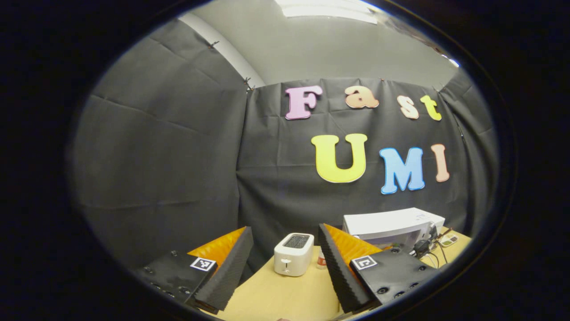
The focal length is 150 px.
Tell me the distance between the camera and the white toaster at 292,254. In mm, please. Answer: 429 millimeters
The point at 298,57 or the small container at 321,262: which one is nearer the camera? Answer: The small container at 321,262
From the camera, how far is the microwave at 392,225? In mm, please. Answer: 396 millimeters
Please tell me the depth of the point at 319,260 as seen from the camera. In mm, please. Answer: 491 millimeters
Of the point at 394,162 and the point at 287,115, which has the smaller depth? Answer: The point at 394,162
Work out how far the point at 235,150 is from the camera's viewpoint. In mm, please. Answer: 931 millimeters
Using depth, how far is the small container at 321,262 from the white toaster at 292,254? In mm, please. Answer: 190 millimeters
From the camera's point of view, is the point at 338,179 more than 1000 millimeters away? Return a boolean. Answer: False
